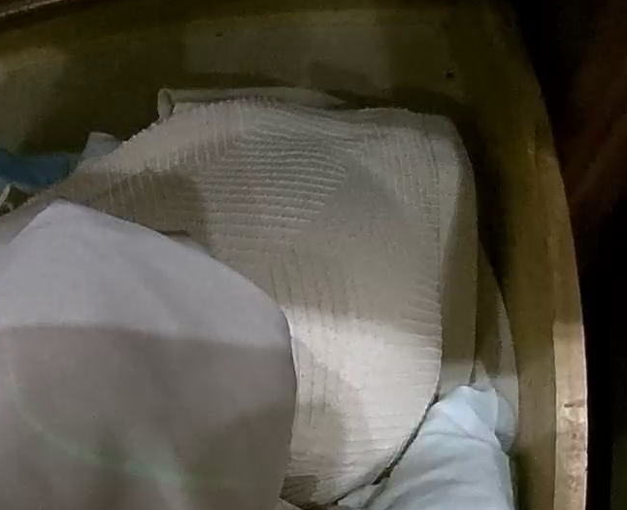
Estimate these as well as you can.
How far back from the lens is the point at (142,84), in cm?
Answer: 27.7 cm
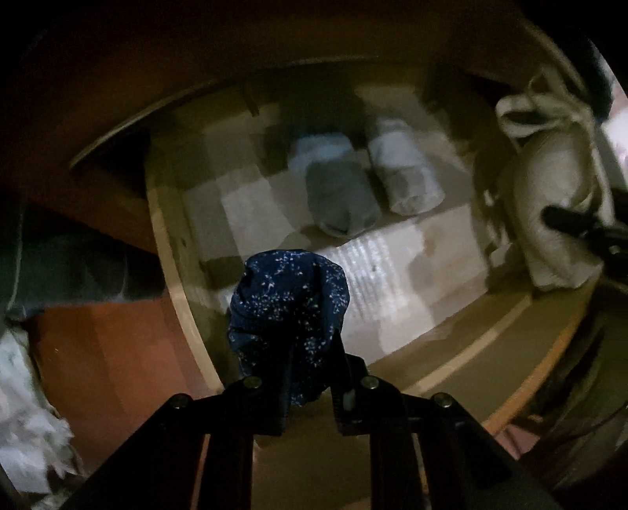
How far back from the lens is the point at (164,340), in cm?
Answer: 42.8 cm
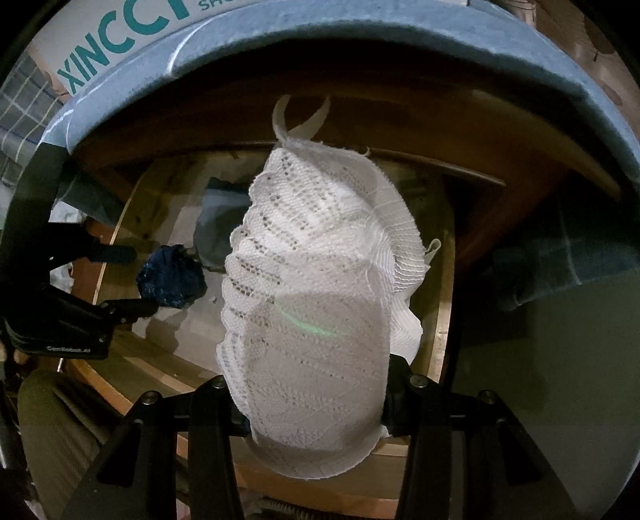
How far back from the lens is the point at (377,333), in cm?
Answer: 7.5 cm
